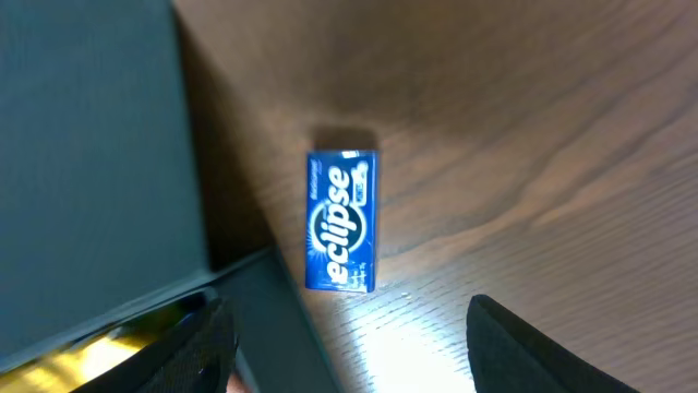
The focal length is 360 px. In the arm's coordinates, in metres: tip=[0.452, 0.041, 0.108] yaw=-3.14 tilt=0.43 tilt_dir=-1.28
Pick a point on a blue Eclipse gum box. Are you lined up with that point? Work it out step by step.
Blue Eclipse gum box: at (343, 169)
Going straight down, the gripper lands at: (369, 255)
Error right in the picture ~ -0.015 m
Error up in the picture ~ 0.046 m
Picture right, in the arm's axes = (cos(yaw), sin(yaw)) = (cos(-3.14), sin(-3.14)) = (-1.000, -0.002)
Picture up, in the arm's axes = (-sin(yaw), cos(yaw)) = (0.002, -1.000)
Move = error right * picture right + error up * picture up = -0.015 * (-1.000, -0.002) + 0.046 * (0.002, -1.000) = (0.015, -0.046) m
Target = tip + move = (0.452, 0.041) + (0.015, -0.046) = (0.467, -0.005) m
Distance to move = sqrt(0.015**2 + (-0.046)**2) = 0.048 m
Lined up (within 0.02 m)? 0.048 >= 0.02, so no
